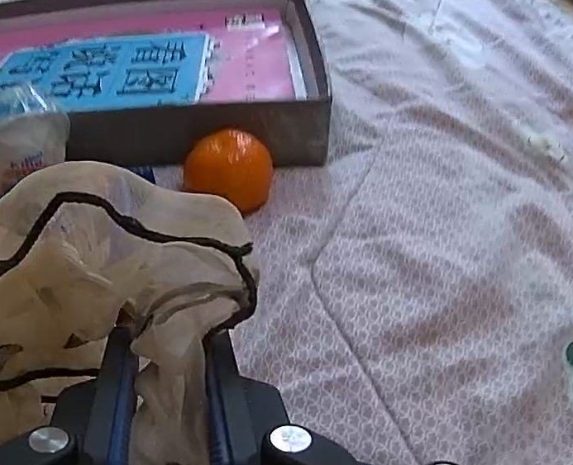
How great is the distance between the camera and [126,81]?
0.309 m

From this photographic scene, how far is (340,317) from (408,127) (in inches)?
5.36

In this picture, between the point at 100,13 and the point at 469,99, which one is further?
the point at 100,13

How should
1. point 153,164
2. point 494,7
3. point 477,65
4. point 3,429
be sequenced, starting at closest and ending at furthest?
point 3,429, point 153,164, point 477,65, point 494,7

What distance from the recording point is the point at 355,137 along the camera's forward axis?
0.877 feet

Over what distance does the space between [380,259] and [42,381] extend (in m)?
0.139

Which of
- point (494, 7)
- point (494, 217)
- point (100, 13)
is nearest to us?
point (494, 217)

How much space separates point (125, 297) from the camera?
0.106 m

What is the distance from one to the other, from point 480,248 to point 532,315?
3.8 centimetres

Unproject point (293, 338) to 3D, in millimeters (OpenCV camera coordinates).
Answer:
(3, 37, 175)

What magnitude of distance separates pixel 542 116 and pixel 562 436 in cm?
20.8

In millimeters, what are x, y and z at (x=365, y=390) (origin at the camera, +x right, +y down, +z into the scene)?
(28, 51, 161)

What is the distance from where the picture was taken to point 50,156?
0.190m

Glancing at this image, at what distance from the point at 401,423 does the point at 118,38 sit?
343 mm

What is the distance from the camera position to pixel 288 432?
78mm

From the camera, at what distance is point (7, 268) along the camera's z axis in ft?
0.325

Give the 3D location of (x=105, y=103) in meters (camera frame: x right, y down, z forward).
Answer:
(-0.108, -0.079, 0.286)

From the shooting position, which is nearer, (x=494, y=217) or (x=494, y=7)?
(x=494, y=217)

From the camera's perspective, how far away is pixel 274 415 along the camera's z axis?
85 mm

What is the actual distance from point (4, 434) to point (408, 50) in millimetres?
348

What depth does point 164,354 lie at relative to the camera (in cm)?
10.4

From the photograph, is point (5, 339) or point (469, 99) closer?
point (5, 339)

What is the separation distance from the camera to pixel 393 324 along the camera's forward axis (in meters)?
0.180
